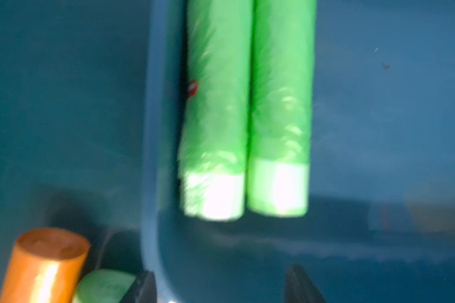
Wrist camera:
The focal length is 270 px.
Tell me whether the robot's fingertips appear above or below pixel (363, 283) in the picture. Above
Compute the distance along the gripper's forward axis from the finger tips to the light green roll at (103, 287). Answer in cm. About 5cm
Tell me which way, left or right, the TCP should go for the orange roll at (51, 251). Left
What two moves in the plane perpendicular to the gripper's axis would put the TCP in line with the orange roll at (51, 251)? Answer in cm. Left: 11cm / down: 6cm
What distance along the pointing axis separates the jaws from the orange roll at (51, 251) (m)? About 0.06m
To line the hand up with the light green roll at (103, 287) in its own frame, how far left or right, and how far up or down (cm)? Left: 8cm / down: 9cm
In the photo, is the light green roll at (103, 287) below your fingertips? Yes
